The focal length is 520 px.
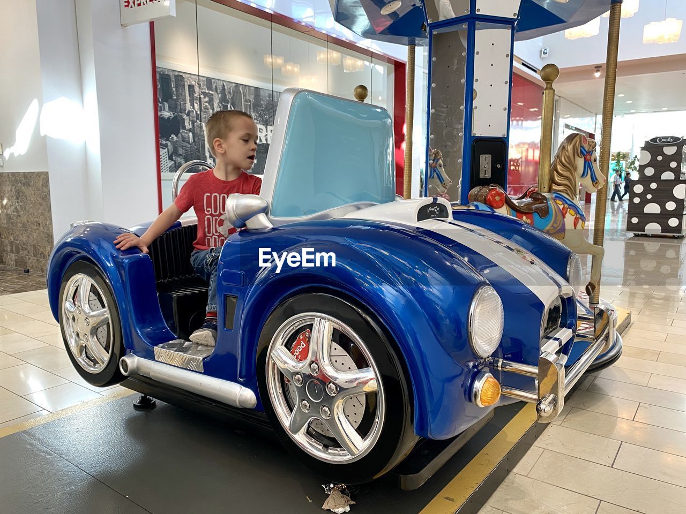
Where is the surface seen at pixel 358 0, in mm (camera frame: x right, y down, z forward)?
(115, -1936, 3957)

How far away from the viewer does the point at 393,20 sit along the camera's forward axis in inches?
170

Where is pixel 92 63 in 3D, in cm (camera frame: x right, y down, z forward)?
(-249, -193, 521)

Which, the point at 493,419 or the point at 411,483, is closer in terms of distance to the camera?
the point at 411,483

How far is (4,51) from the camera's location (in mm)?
5750

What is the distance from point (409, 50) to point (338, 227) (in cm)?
347

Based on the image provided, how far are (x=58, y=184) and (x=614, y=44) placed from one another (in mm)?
5226

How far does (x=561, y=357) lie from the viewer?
1501 mm

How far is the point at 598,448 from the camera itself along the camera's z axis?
2.11m

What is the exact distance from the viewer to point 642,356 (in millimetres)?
3262

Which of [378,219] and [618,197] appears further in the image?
[618,197]

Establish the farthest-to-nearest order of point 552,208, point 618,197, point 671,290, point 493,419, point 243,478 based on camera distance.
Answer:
point 618,197
point 671,290
point 552,208
point 493,419
point 243,478

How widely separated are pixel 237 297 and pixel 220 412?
47 centimetres

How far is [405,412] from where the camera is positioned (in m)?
1.34

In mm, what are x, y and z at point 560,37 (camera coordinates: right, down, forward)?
(6148, -6209, 14828)

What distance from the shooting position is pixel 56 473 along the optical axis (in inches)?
69.0

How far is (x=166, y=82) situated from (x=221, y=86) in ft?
3.08

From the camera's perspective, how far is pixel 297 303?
4.93 ft

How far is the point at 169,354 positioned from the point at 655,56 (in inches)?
587

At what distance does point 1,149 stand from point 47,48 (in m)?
1.81

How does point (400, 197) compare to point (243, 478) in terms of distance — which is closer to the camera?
point (243, 478)

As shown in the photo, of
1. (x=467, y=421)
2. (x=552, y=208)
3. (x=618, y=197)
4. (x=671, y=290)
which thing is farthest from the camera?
(x=618, y=197)

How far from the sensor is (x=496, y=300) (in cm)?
146
